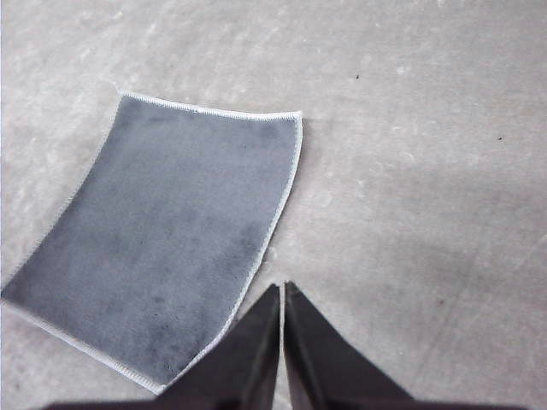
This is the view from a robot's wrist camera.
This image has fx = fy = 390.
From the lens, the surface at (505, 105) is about 301 millimeters away.
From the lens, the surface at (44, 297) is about 354 millimeters away.
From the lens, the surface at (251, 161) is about 356 millimeters away.
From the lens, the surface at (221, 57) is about 433 millimeters away.
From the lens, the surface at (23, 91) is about 532 millimeters away.
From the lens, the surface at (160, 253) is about 341 millimeters away.
